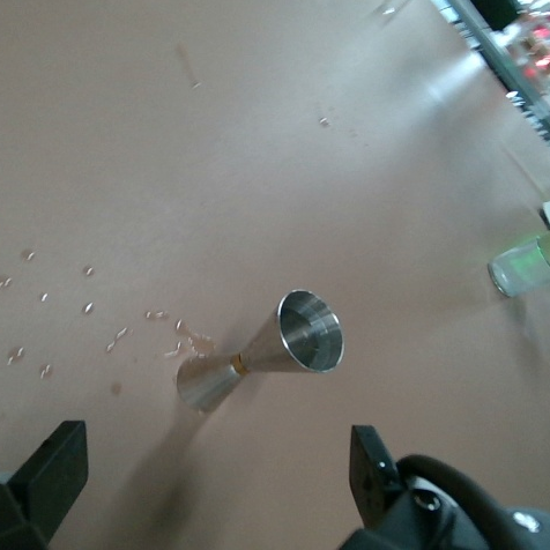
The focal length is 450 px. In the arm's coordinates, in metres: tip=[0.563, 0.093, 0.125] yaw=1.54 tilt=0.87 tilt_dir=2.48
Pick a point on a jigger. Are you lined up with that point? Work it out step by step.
Jigger: at (260, 352)
Spot straight below the gripper: (100, 490)
Error right in the picture: about 0.061 m
Error up in the picture: about 0.072 m
Picture right, in the arm's axes = (cos(yaw), sin(yaw)) = (cos(1.54), sin(1.54)) = (0.031, 1.000)
Picture up, in the arm's axes = (-sin(yaw), cos(yaw)) = (-1.000, 0.031)
Move = error right * picture right + error up * picture up = 0.061 * (0.031, 1.000) + 0.072 * (-1.000, 0.031) = (-0.070, 0.063) m
Target = tip + move = (0.563, 0.093) + (-0.070, 0.063) = (0.493, 0.156) m
Distance to move = sqrt((-0.070)^2 + 0.063^2) = 0.094 m
Lined up (within 0.02 m)? 0.094 >= 0.02, so no
